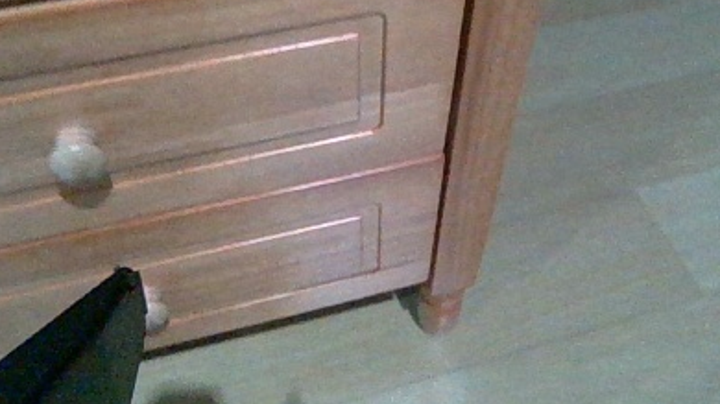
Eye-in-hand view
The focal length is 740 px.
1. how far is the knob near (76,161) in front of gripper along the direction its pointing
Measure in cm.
about 20.0 cm
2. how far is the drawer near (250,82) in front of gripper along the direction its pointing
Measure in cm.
about 22.5 cm
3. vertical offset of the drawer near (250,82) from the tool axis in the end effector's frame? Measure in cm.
7.8 cm down
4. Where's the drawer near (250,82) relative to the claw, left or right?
left
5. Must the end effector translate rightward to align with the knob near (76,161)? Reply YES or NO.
NO
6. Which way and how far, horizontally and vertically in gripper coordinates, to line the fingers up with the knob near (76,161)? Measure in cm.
14.3 cm left, then 10.5 cm down
